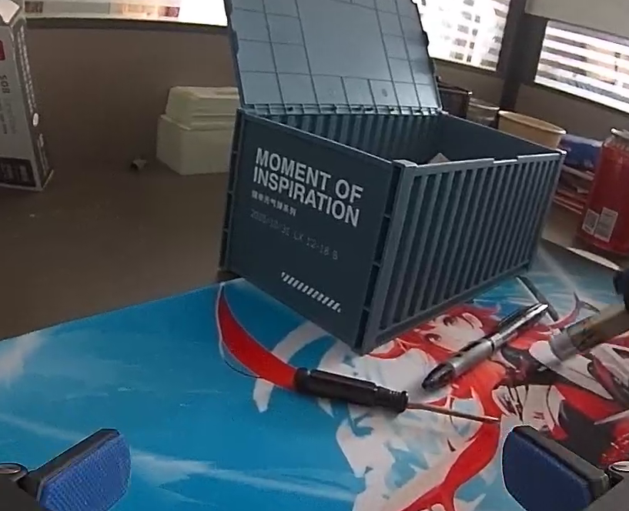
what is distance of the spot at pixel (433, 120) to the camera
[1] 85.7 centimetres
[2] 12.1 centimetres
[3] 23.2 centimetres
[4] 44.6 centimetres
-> [4] 44.6 centimetres
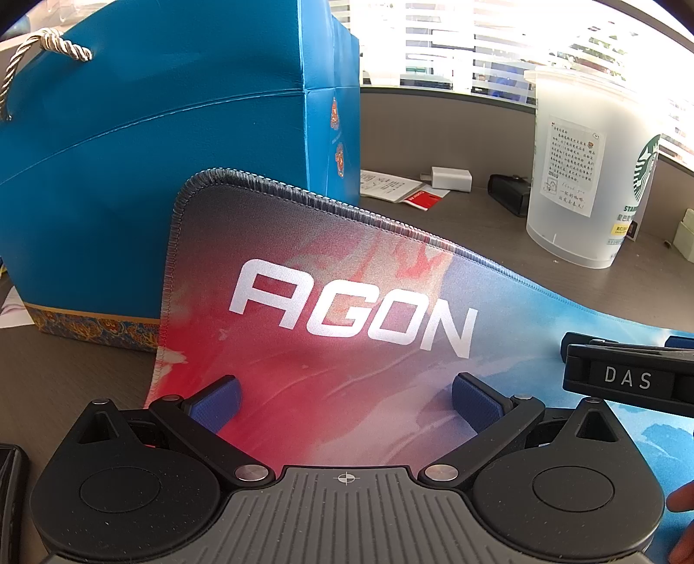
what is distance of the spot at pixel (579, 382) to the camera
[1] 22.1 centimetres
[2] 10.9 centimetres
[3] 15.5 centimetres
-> [2] 10.9 centimetres
